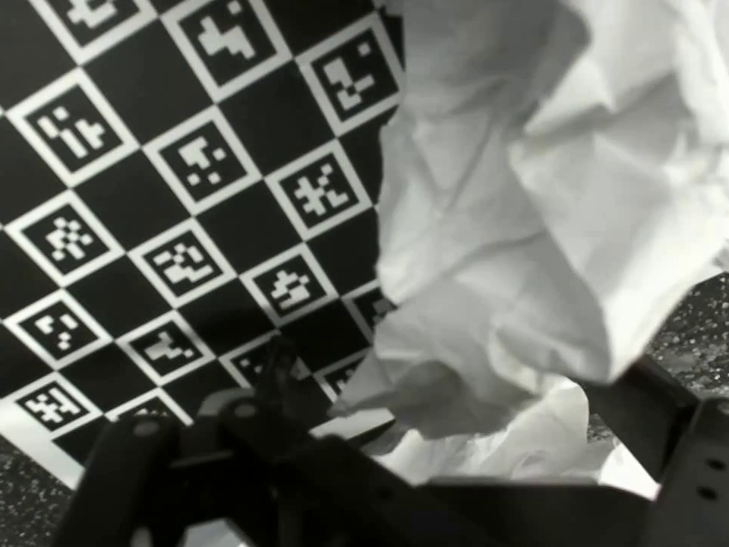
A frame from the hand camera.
[request] Estimate how far from the lens the spot at <77, 429> is.
[a] 0.330 m [b] 0.178 m
[reply] [b]
[request] How far into the scene is the spot at <252, 264>, counting from the camera?
[a] 0.071 m [b] 0.149 m
[reply] [b]
[request] Hey, which is nearer the camera, the spot at <163, 348> or the spot at <487, 509>?
[a] the spot at <163, 348> [b] the spot at <487, 509>
[reply] [b]
[request] Find the distance between the spot at <52, 398> and the camera.
[a] 0.089 m [b] 0.047 m [c] 0.169 m
[reply] [c]
[request] Between the spot at <434, 497> and the spot at <487, 509>, what's the distance?
[reply] 0.008 m.
[request] How far does the camera sit from the spot at <434, 497>?
[a] 0.017 m [b] 0.052 m [c] 0.030 m [d] 0.090 m
[reply] [d]
